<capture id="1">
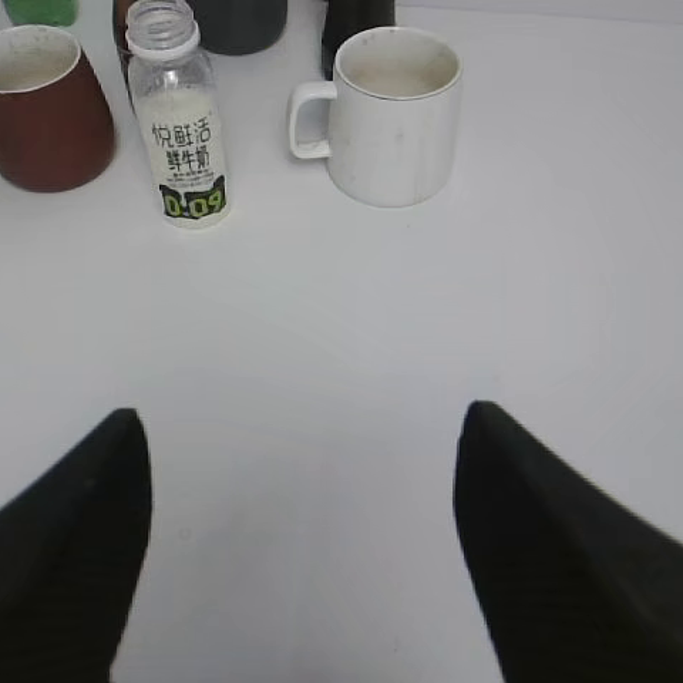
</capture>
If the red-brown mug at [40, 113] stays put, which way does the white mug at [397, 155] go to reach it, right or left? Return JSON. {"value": "left"}
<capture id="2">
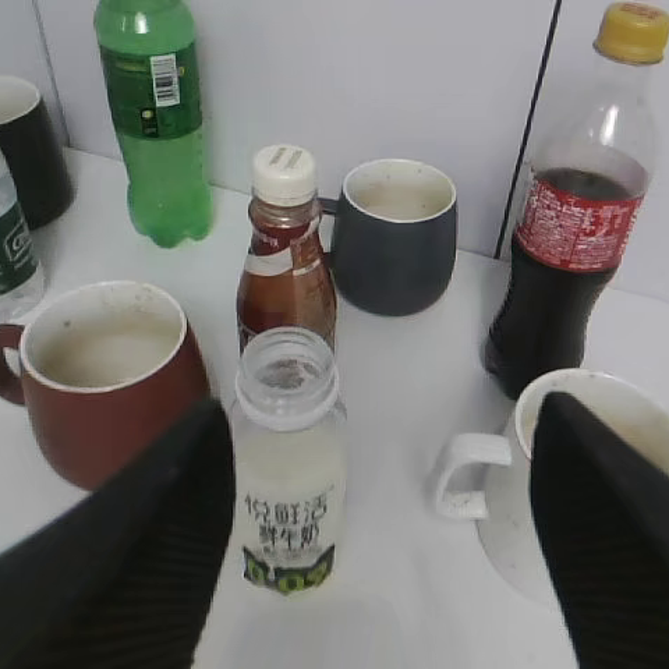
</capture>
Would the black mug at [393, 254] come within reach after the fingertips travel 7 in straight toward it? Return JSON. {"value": false}
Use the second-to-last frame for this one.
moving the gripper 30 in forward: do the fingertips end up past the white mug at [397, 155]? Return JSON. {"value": true}
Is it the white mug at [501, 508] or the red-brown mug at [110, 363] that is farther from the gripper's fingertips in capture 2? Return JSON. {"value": "red-brown mug"}
